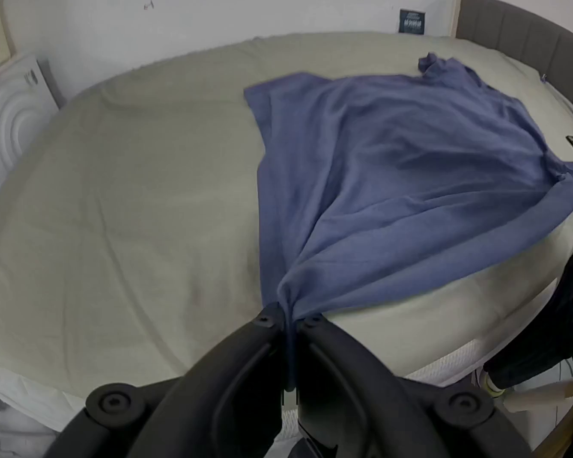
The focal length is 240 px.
the point at (431, 343) depth estimate (cm) = 18.1
the point at (141, 236) depth estimate (cm) = 26.4
the point at (354, 360) depth estimate (cm) = 6.7
the point at (254, 265) depth estimate (cm) = 23.7
the point at (450, 50) depth estimate (cm) = 64.0
the point at (300, 182) depth estimate (cm) = 28.7
depth to the point at (112, 98) (cm) = 54.7
3D dist the point at (141, 236) to the point at (431, 343) (cm) = 33.1
